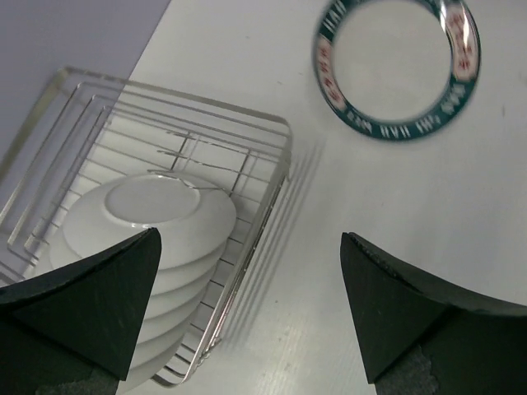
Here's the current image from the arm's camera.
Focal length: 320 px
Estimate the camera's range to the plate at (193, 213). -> 37.0 centimeters
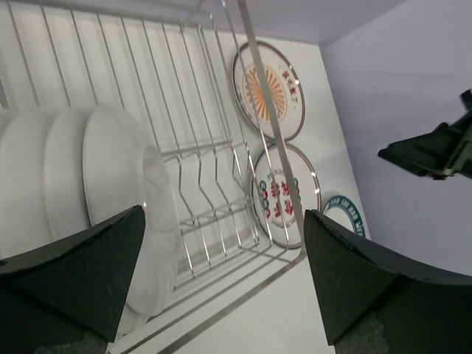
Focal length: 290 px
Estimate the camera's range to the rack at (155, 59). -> 41.3 centimeters
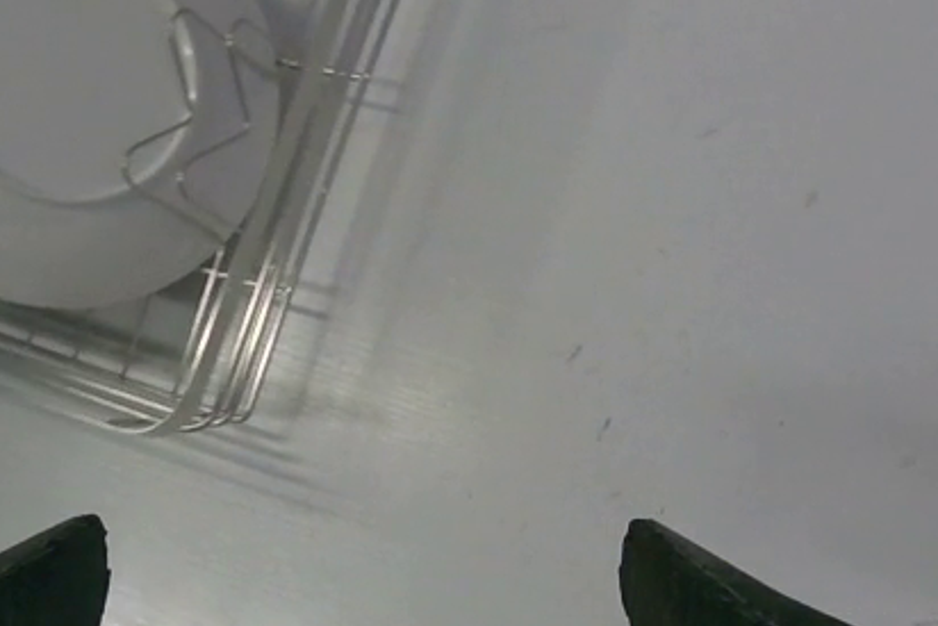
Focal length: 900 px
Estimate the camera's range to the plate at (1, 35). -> 37.3 centimeters
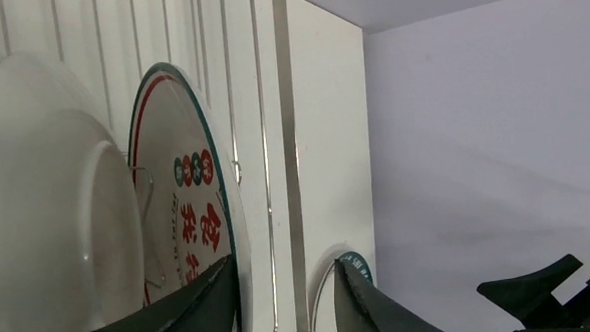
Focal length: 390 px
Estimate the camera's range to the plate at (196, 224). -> 18.3 centimeters
